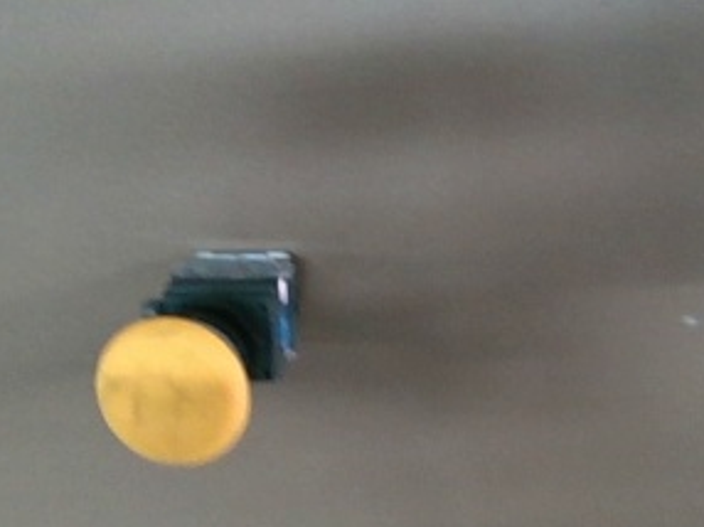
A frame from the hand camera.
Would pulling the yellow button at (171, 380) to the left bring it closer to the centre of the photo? no
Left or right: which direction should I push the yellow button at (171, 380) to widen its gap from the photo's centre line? left
